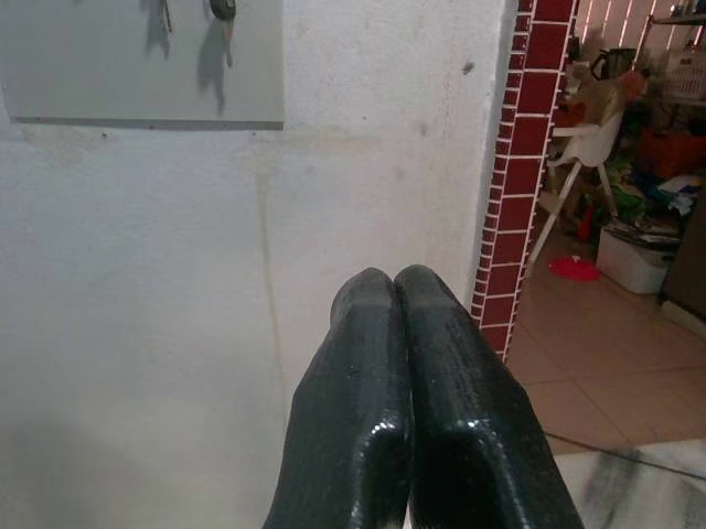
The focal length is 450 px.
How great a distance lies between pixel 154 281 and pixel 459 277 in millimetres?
427

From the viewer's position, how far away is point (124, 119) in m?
0.510

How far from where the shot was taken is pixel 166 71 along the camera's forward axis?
0.494m

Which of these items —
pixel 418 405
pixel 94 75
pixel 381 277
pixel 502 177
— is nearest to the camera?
pixel 418 405

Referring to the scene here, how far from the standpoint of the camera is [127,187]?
54.4 cm

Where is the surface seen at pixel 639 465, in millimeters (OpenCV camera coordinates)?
(695, 504, 1085)

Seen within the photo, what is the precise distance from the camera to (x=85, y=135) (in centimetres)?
51.2

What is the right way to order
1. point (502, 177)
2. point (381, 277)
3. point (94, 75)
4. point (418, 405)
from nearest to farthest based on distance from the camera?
1. point (418, 405)
2. point (381, 277)
3. point (94, 75)
4. point (502, 177)

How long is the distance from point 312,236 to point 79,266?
30.0 centimetres

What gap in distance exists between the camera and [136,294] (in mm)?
604

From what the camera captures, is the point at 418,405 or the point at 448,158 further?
the point at 448,158

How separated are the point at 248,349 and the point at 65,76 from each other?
1.341 ft

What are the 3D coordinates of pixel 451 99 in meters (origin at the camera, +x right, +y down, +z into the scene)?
(0.125, -0.198, 0.563)

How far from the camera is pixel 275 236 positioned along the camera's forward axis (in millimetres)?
598

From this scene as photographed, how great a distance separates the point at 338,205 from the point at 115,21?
0.314m

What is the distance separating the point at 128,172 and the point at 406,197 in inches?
13.67

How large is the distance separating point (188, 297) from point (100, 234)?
134mm

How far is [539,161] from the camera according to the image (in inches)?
22.86

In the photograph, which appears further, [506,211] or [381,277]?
[506,211]

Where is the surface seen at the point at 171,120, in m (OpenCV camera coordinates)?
(-0.208, -0.158, 0.518)

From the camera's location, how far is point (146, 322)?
622 mm

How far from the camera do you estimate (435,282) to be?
0.088m

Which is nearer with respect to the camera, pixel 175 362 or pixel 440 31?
pixel 440 31
